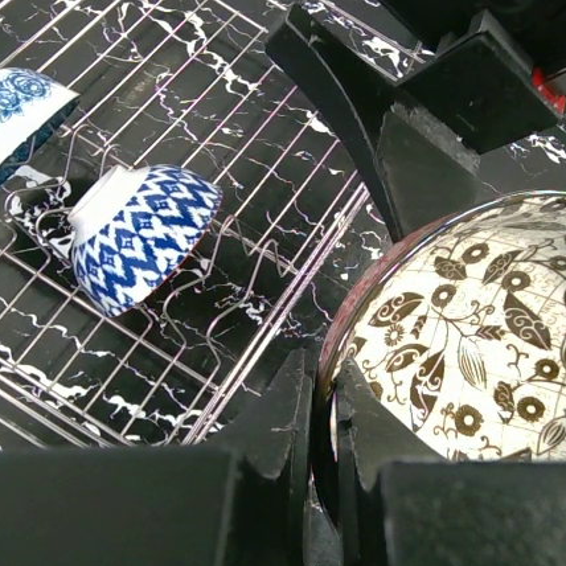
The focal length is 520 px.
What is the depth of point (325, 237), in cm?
45.3
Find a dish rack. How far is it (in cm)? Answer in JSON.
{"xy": [150, 50], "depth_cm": 48.0}
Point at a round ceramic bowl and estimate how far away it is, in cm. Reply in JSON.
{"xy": [140, 220], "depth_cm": 30.0}
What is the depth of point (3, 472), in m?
0.033
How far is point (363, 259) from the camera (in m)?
0.453
